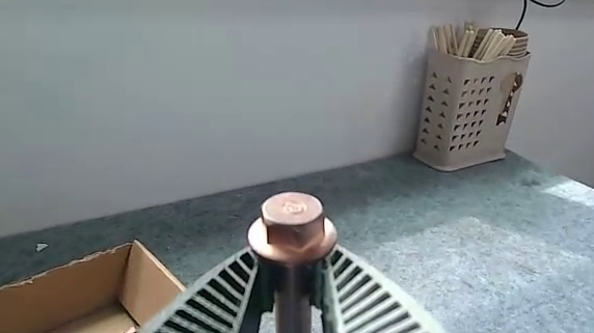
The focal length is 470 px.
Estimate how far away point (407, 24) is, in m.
0.610
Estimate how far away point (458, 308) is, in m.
0.404
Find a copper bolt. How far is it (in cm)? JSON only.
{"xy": [291, 222], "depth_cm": 11.5}
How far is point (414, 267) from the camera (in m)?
0.451
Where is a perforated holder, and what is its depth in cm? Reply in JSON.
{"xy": [467, 96], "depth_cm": 62.4}
